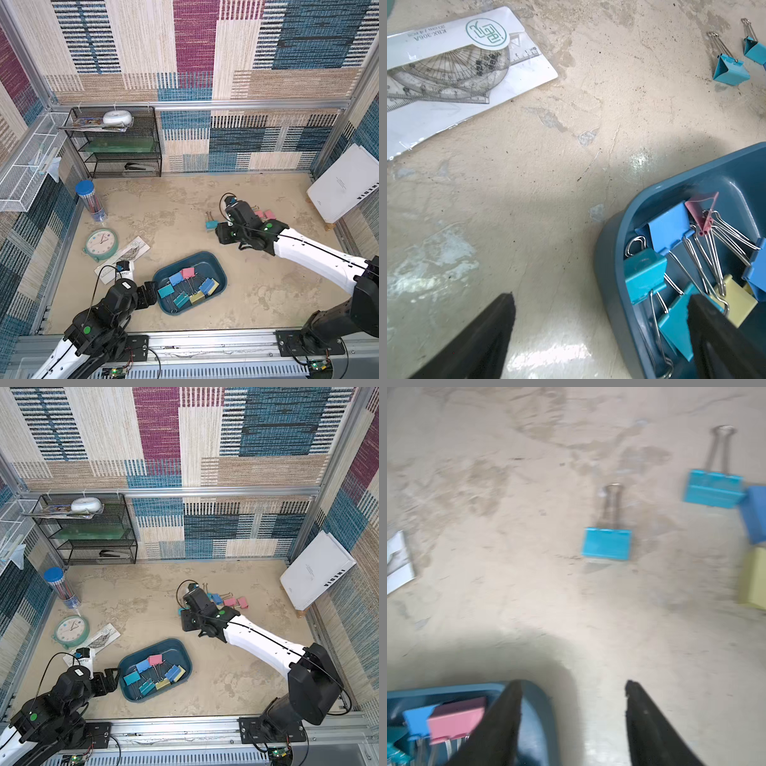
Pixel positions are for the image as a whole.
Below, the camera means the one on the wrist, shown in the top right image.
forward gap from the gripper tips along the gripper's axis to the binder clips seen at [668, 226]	9.5 cm
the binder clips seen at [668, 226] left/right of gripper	right
